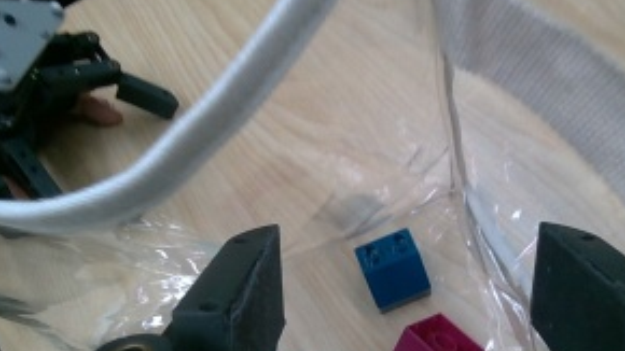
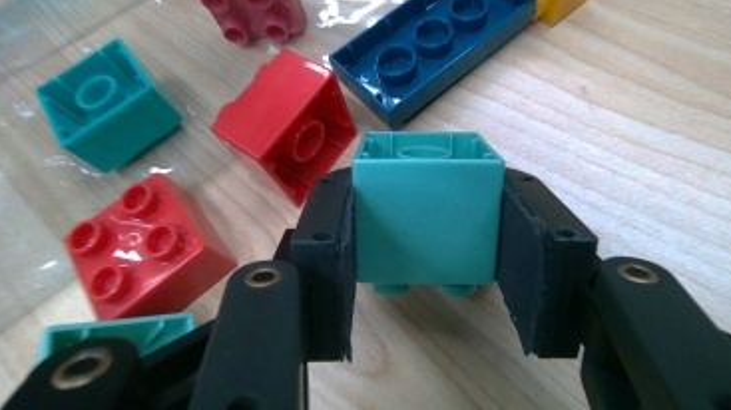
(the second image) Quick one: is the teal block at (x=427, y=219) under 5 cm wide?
yes
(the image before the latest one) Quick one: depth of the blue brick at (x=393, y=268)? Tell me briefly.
It's 24.4 cm away.
